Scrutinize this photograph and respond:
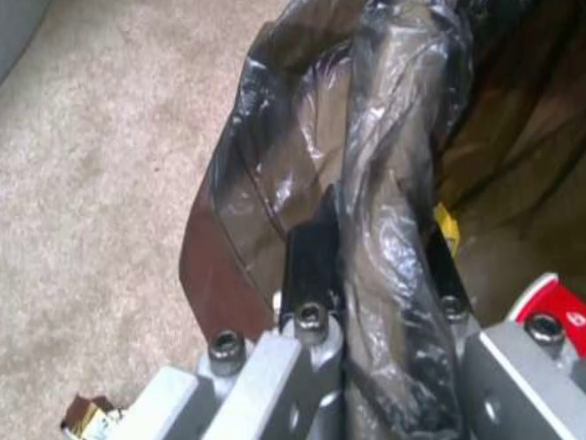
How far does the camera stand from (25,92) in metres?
0.652

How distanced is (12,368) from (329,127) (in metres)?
0.418

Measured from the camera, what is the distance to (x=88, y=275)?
1.628ft

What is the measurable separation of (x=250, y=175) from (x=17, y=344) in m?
0.395

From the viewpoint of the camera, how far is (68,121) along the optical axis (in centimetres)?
62.5

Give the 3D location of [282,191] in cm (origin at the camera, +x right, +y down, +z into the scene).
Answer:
(-0.4, -0.8, 16.3)

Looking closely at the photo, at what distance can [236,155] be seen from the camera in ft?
0.549

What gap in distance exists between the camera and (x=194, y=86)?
67.6 cm

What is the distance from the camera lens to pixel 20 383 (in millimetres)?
428

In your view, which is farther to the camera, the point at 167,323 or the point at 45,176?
the point at 45,176

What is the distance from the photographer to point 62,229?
527 mm

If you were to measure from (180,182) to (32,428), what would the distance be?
257 mm

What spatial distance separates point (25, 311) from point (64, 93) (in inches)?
11.33

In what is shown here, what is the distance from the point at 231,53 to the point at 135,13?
0.629 ft

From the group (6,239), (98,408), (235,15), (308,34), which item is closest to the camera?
(308,34)

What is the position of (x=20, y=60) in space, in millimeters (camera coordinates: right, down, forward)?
(-419, -186, 690)

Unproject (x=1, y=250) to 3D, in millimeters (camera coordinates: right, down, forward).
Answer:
(-326, 25, 510)

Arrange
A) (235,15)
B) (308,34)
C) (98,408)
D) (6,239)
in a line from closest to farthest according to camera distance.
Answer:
(308,34)
(98,408)
(6,239)
(235,15)

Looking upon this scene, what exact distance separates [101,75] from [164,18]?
0.486ft

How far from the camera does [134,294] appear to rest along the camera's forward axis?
0.485m

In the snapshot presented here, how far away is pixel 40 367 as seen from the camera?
438 mm

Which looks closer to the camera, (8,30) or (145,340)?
(145,340)

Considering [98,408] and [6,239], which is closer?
[98,408]
